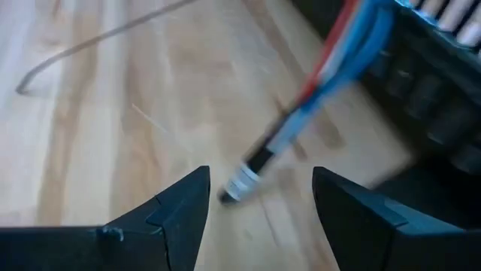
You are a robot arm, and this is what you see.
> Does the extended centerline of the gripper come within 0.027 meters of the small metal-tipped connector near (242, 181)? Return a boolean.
true
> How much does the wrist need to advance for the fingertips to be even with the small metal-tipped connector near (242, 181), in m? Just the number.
0.007
